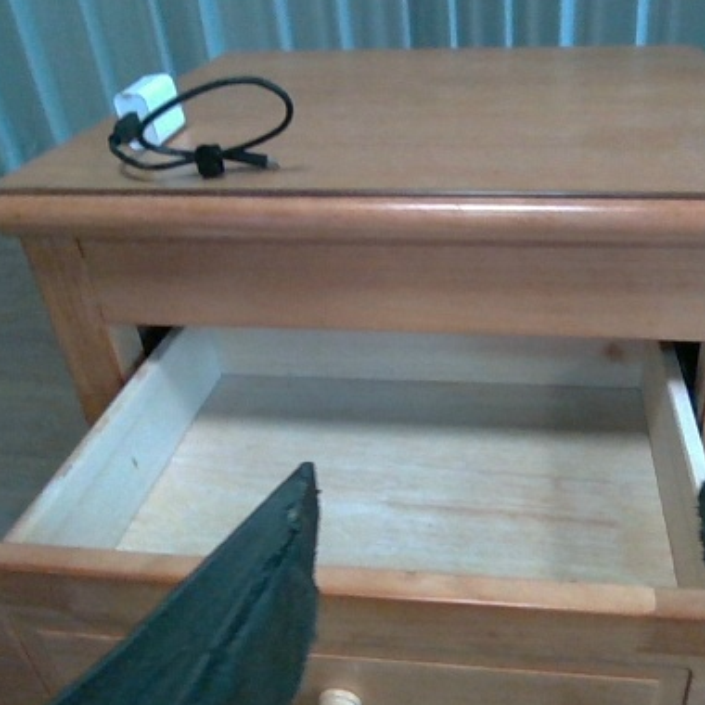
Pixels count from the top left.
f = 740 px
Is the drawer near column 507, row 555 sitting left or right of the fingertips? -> Right.
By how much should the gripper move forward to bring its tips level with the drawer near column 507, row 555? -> 0.226 meters.
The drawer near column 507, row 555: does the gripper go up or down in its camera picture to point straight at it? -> Down.
